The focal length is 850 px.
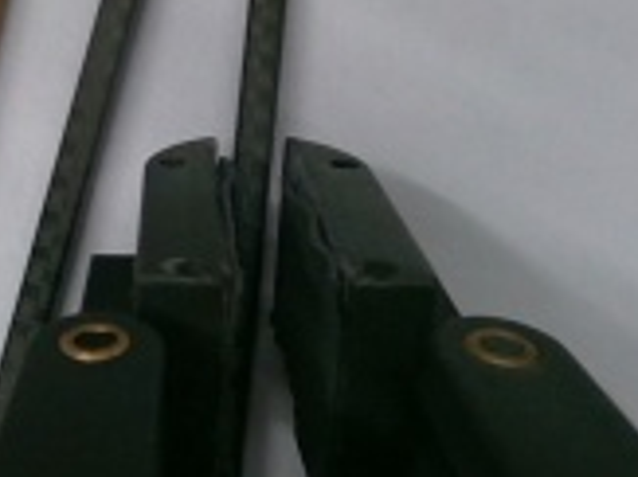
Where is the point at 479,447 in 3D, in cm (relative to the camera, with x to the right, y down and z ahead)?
(1.0, 1.4, 6.2)

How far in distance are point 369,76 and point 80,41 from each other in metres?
0.041

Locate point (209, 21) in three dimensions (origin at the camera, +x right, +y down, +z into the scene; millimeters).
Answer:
(-16, -31, 119)

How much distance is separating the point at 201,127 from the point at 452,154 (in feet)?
0.111

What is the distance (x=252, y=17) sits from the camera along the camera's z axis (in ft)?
0.392

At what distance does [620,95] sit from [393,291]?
6.6 cm

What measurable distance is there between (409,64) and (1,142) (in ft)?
0.190

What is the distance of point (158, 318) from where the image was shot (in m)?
0.072

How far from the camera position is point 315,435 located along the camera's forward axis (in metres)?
0.080

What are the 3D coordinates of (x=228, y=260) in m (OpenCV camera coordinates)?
(-0.008, 0.002, 0.075)

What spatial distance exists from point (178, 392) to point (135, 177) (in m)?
0.048

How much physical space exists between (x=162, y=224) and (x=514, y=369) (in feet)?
0.106

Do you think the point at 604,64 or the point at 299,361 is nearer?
the point at 299,361

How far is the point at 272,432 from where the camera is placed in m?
0.093

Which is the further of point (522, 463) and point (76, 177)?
point (76, 177)

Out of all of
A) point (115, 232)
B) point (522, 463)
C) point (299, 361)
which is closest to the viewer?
point (522, 463)

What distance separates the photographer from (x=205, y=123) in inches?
4.34

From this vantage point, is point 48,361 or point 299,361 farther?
point 299,361

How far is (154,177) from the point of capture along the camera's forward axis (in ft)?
0.284

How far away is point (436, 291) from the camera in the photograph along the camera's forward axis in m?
0.073

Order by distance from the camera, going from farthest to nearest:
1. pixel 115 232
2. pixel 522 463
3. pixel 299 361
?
pixel 115 232 → pixel 299 361 → pixel 522 463

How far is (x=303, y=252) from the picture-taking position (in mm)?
84

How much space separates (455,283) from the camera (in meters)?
0.115
